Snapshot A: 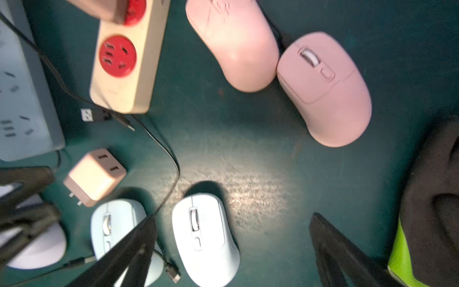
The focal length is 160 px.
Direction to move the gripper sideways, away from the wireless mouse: left.
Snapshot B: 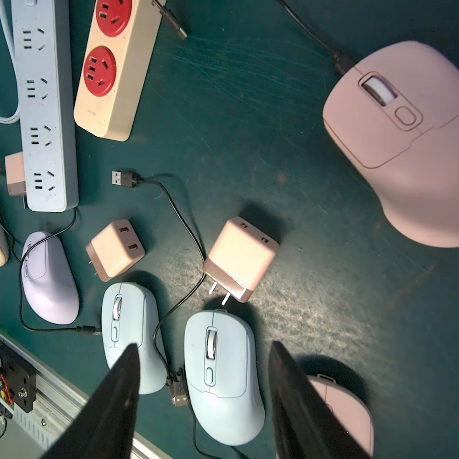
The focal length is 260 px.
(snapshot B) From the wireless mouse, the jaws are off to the right as seen in the photo.
